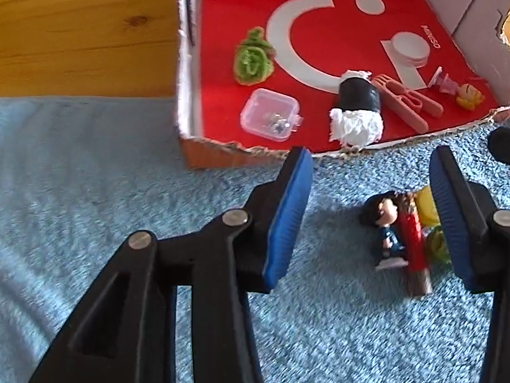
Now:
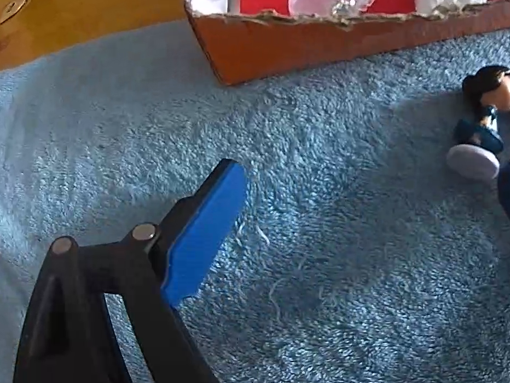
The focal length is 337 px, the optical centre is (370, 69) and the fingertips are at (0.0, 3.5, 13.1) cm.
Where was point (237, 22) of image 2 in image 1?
[213, 148]
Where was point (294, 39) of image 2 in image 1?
[248, 159]
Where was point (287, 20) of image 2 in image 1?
[245, 152]
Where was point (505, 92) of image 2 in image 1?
[388, 216]
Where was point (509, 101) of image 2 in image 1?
[391, 219]
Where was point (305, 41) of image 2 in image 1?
[254, 160]
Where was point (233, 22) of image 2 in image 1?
[210, 147]
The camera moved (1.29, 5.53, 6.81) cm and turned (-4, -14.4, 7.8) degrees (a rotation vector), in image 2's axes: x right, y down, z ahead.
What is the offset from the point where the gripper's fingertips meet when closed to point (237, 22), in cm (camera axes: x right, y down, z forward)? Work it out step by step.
Same point in image 1: (213, 148)
Lens distortion: too large to triangulate
Depth by eye ≈ 11.5 cm
Right of the camera ≈ -4.9 cm
Down from the camera ≈ -1.7 cm
Offset = (right, down, depth) - fingertips = (-4.9, -1.7, 11.5) - (0.0, 3.5, 13.1) = (-4.9, -5.2, -1.6) cm
If I closed now, would that point be between the fingertips? no
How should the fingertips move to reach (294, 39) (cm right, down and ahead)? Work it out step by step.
Same point in image 1: (248, 159)
Lens distortion: too large to triangulate
Depth by eye ≈ 12.7 cm
Right of the camera = (x - centre x) × depth / focal length = (294 - 370) × 12.7 / 337 = -2.9 cm
Down from the camera = (y - centre y) × depth / focal length = (39 - 69) × 12.7 / 337 = -1.1 cm
Offset = (right, down, depth) - fingertips = (-2.9, -1.1, 12.7) - (0.0, 3.5, 13.1) = (-2.9, -4.6, -0.4) cm
If I closed now, would that point be between the fingertips? no
